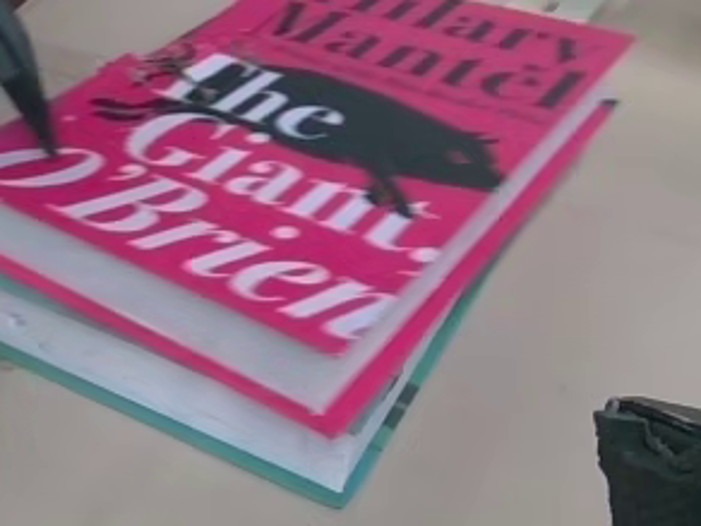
The spot at pixel [394, 486] lies at roughly 28cm from the camera.
The distance separating the spot at pixel [394, 486] and the book at [265, 219] is roughly 9cm.
Of the spot at pixel [507, 210] and the book at [265, 219], the more remote from the camera is the spot at pixel [507, 210].
The camera is separated from the spot at pixel [164, 212] by 28cm.
Of the two, the spot at pixel [126, 289] and the spot at pixel [668, 433], the farther is the spot at pixel [126, 289].
The estimated depth of the spot at pixel [382, 315] from the camera is 26cm.
The spot at pixel [126, 414] is at a depth of 29cm.
